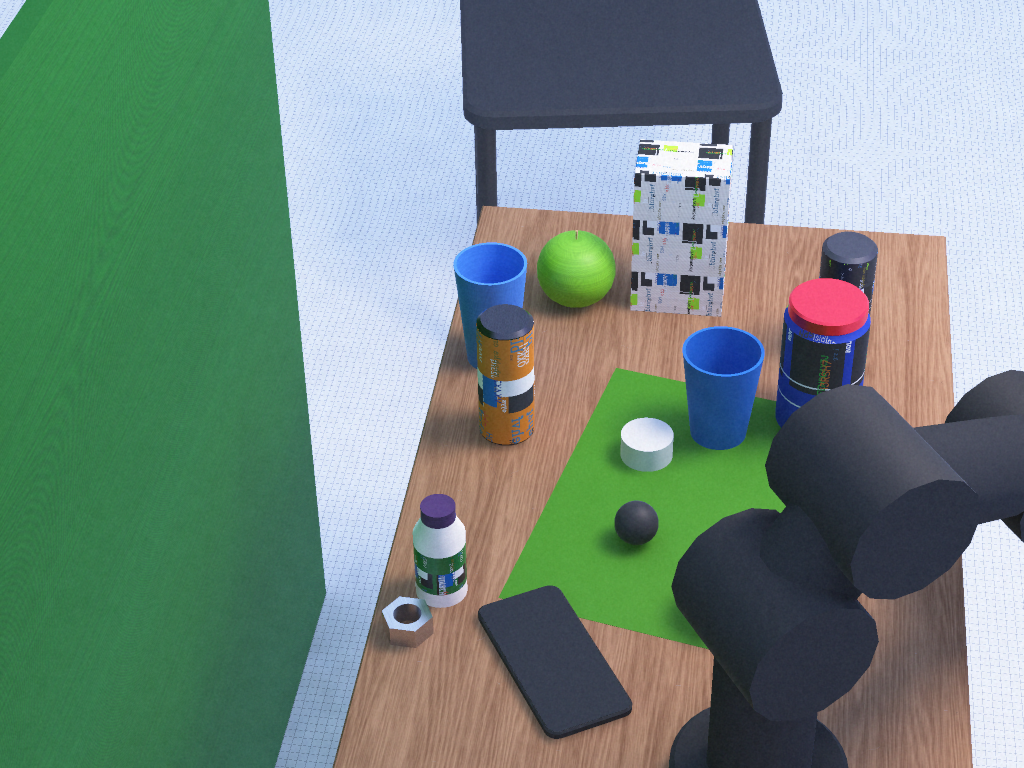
Distance, the jar at pixel 821,342 to the nut at pixel 407,613, in cm? Digits only.
Answer:
45
What distance separates the box at pixel 680,227 from the camera, in cm? Digits only.
Answer:
202
Length of the straight line joining the box at pixel 680,227 and the cup at pixel 721,384, in cm? Digits only.
Answer:
23
Depth of the jar at pixel 821,342 from the viewer, in cm? Digits only.
Answer:
184
How much distance lies between pixel 772,447 and pixel 691,376, point to point, in cm? Digits only.
Answer:
42
What's the camera depth reading for pixel 624,513, in cm? Digits only.
Answer:
180
nearer the camera? pixel 376,571 or pixel 678,706
Answer:
pixel 678,706
What is the direct line distance between pixel 624,513 and pixel 498,659, in cm? Digits only.
Answer:
18
